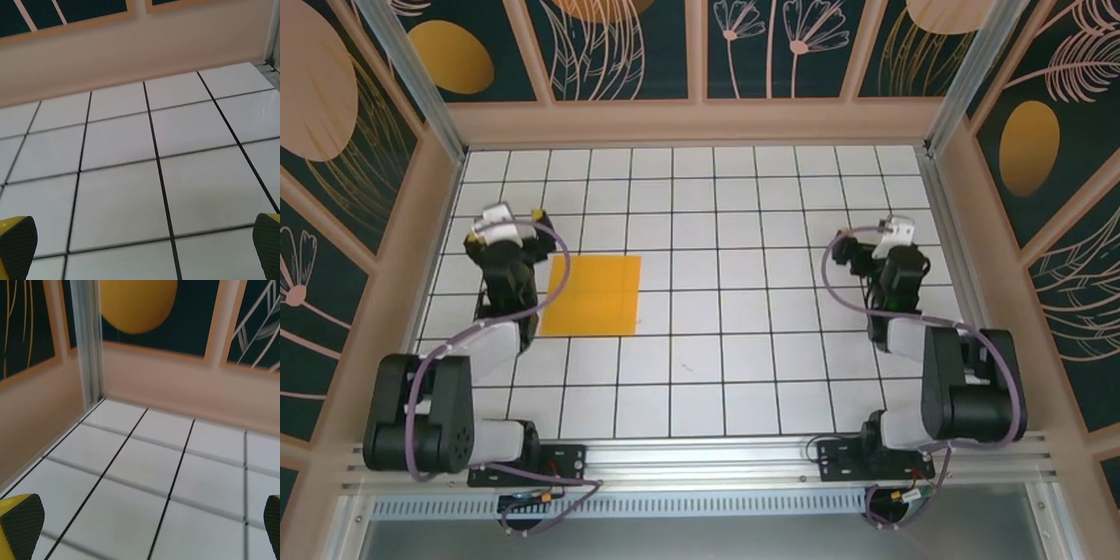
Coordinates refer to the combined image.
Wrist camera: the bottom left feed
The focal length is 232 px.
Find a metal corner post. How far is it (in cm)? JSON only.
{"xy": [87, 338], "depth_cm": 45.9}
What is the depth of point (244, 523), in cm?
28.6
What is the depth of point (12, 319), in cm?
31.3
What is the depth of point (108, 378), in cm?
53.0
